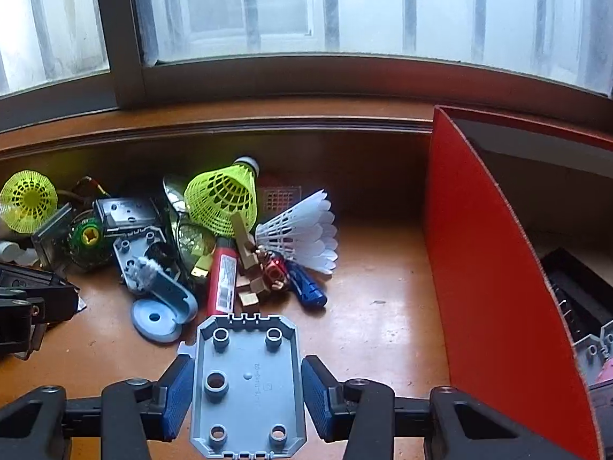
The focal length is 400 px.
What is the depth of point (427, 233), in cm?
33.8
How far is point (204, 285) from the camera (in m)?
0.301
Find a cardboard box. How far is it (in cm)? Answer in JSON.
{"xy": [513, 190], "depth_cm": 32.0}
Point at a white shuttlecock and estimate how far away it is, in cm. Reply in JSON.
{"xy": [302, 233], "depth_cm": 30.0}
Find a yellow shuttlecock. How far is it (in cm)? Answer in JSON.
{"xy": [29, 194], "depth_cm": 36.0}
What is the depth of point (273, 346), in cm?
15.0
